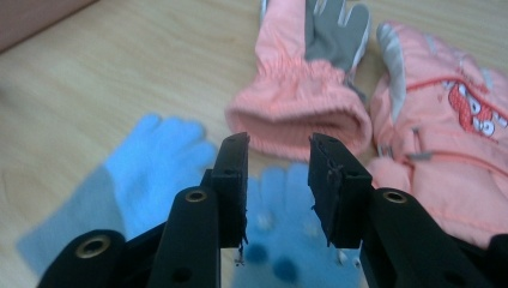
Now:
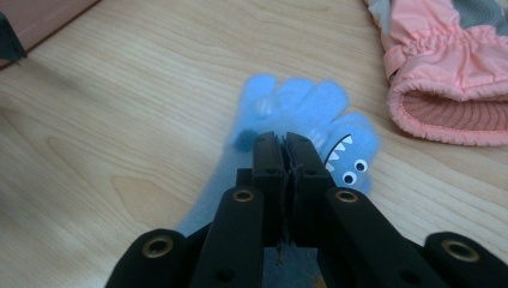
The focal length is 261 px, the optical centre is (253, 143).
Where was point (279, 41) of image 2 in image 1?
[182, 66]
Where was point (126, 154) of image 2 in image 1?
[23, 151]
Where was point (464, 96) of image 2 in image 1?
[272, 117]
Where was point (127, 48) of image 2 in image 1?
[56, 66]
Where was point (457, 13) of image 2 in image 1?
[303, 50]
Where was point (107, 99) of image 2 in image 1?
[25, 106]
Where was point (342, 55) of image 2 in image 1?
[229, 80]
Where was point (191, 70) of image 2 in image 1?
[100, 86]
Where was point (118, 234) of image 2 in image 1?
out of view
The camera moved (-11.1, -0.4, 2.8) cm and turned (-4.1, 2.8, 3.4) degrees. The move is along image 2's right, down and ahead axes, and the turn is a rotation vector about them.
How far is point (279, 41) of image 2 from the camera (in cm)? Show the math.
Same point in image 1: (182, 66)
Lens distortion: small
Without the rotation = (182, 66) rotated by (4.1, -2.8, -3.4) degrees = (161, 49)
Shift in x = 161 - 279 = -118 px
Pixels from centre = 161 - 253 = -92 px
Depth = (focal length * move right - pixels from centre * move ahead) / shift = (261 * (-11.1) - (-92) * 2.8) / (-118) = (-2897.1 - (-257.6)) / (-118) = -2639.5 / (-118) = 22.4 cm
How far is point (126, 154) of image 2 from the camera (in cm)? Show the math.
Same point in image 1: (23, 151)
Lens distortion: small
Without the rotation = (23, 151) rotated by (4.1, -2.8, -3.4) degrees = (0, 147)
Shift in x = 0 - 126 = -126 px
Pixels from centre = 0 - 253 = -253 px
Depth = (focal length * move right - pixels from centre * move ahead) / shift = (261 * (-11.1) - (-253) * 2.8) / (-126) = (-2897.1 - (-708.4)) / (-126) = -2188.7 / (-126) = 17.4 cm
